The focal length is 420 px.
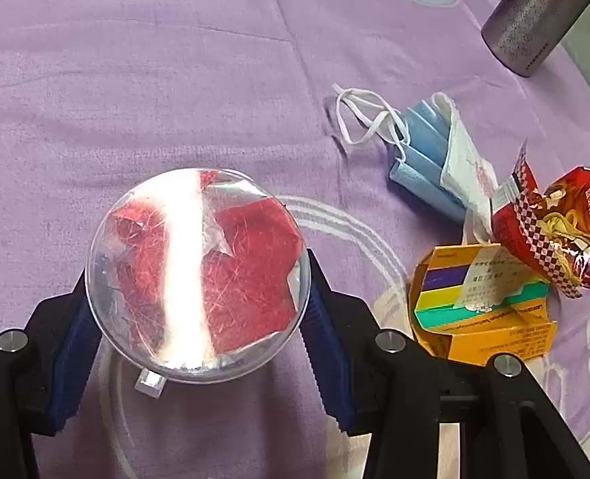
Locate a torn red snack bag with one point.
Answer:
[569,228]

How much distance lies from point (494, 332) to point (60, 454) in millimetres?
198

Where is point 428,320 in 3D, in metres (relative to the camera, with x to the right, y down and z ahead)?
(0.067, 0.042, 0.197)

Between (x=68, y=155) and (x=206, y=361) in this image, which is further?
(x=68, y=155)

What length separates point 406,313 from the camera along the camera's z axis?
0.203 m

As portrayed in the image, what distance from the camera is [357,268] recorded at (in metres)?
0.203

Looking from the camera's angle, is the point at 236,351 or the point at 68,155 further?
the point at 68,155

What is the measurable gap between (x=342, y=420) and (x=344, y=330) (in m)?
0.021

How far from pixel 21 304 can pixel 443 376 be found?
15.2 centimetres

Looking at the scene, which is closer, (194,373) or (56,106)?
(194,373)

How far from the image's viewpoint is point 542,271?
171mm

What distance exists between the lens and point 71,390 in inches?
2.85

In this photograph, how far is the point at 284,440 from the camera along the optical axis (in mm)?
160

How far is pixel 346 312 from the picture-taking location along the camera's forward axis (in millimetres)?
97

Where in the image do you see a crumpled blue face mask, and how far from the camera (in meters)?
(431, 151), 0.211 meters

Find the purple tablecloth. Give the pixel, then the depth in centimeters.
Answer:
[1,103], 16.6 centimeters

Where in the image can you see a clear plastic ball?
[199, 275]

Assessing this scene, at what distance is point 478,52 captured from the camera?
337 millimetres

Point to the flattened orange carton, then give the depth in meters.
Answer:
[482,312], 0.210 meters

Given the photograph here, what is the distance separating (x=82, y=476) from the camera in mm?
127

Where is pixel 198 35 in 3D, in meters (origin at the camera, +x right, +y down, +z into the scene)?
(-0.057, -0.125, 0.227)

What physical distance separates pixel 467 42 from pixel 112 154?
1.083 ft
